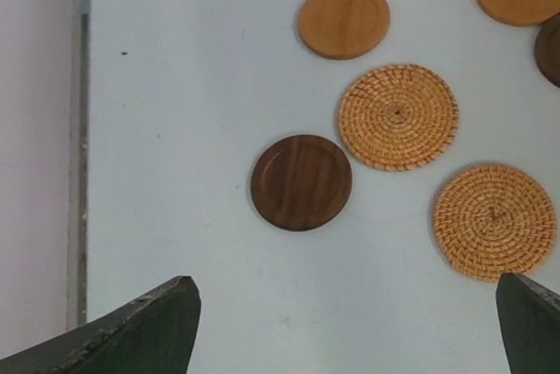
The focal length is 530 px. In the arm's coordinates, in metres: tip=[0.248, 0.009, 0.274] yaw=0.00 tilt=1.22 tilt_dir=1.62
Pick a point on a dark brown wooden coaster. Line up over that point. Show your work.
Dark brown wooden coaster: pixel (302, 171)
Going straight down, the gripper lands at: (402, 363)
Gap right in the image ~ -0.080 m
Gap up in the image ~ 0.163 m
Image right, in the arm's axes = (cos(yaw), sin(yaw)) = (cos(0.00), sin(0.00)) = (1.000, 0.000)
Image up, in the arm's axes = (-sin(yaw), cos(yaw)) = (0.000, 1.000)
Move = gap right * image right + gap up * image up = -0.080 * (1.000, 0.000) + 0.163 * (0.000, 1.000) = (-0.080, 0.163) m
New position = tip + move = (0.248, 0.009) + (-0.080, 0.163) = (0.168, 0.172) m
Distance to move = sqrt((-0.080)**2 + 0.163**2) = 0.182 m
Lined up already (within 0.02 m)? 0.182 >= 0.02, so no
